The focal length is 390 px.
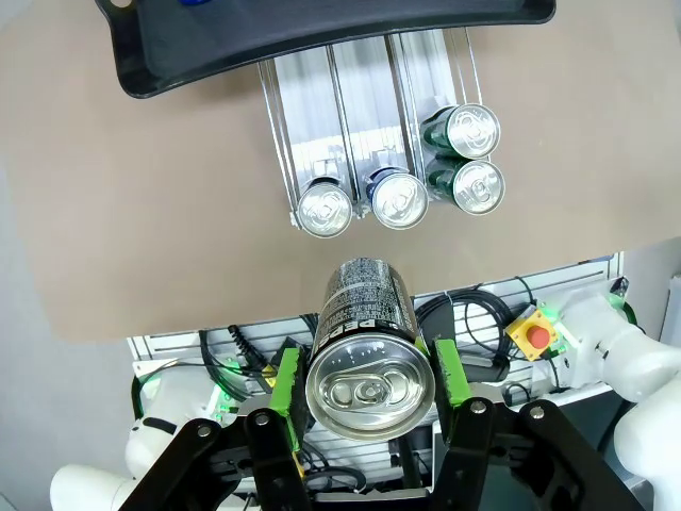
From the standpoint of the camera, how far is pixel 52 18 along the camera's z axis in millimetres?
392

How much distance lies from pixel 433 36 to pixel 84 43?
1.618 ft

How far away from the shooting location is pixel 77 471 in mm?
398

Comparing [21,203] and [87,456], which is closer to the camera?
[21,203]

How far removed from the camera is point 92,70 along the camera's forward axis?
1.390 ft

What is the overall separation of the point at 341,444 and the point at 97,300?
1.825 ft

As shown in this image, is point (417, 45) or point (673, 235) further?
point (673, 235)

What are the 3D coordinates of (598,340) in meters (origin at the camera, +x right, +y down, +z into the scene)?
(0.454, 0.140, 0.561)

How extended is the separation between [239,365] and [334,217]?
461mm

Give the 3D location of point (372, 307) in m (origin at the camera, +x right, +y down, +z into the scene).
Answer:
(0.013, 0.018, 0.149)

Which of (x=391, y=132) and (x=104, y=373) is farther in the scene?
(x=104, y=373)

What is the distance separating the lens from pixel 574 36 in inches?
16.30

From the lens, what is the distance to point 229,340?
2.282 ft

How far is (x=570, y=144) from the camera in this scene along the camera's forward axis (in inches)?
18.11

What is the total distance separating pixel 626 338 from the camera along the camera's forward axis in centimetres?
51.8

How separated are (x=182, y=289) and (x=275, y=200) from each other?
0.613ft

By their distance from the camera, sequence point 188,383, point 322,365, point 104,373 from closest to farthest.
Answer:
point 322,365 → point 188,383 → point 104,373

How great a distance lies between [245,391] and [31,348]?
1.647 metres

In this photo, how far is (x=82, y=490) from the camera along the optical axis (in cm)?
36.6

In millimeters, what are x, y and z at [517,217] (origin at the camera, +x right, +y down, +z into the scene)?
(244, -58, 490)

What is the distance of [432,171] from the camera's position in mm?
443

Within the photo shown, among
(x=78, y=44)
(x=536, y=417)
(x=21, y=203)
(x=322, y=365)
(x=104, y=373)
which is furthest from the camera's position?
(x=104, y=373)

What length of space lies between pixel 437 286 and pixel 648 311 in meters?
1.745
